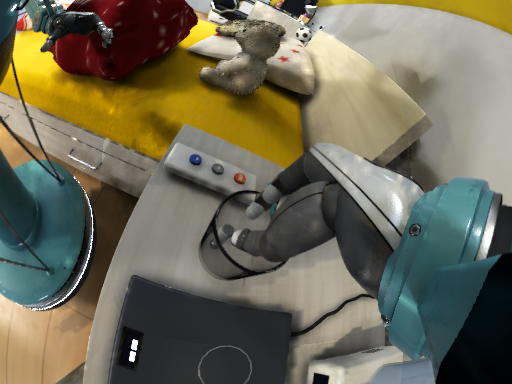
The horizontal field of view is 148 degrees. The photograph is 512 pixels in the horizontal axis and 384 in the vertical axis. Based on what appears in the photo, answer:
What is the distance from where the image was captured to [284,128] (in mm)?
683

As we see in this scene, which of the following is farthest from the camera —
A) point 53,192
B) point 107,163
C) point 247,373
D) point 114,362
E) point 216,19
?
point 216,19

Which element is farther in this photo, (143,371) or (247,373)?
(247,373)

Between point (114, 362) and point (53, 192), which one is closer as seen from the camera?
point (114, 362)

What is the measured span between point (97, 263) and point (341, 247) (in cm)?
80.6

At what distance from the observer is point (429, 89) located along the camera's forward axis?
372mm

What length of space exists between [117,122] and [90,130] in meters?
0.15

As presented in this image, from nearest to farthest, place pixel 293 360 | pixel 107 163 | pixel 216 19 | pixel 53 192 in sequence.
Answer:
pixel 293 360
pixel 53 192
pixel 107 163
pixel 216 19

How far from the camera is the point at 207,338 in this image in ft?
0.53

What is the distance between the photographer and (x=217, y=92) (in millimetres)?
620

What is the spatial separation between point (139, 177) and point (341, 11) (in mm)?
2279

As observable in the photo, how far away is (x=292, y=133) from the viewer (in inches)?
27.17

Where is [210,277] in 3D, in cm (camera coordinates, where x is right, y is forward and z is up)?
(-5.4, 21.6, -10.2)

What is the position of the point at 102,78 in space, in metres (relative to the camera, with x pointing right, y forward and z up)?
(-0.439, 0.377, 0.325)

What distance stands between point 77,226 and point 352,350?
668mm

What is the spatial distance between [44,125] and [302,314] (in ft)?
3.38

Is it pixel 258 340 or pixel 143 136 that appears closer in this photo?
pixel 258 340

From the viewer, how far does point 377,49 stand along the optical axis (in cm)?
65.4

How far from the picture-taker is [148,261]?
191 mm

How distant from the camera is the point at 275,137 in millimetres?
624

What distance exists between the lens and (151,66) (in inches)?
21.49

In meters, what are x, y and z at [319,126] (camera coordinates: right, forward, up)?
(0.233, 0.672, 0.240)

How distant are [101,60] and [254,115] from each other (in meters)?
0.51
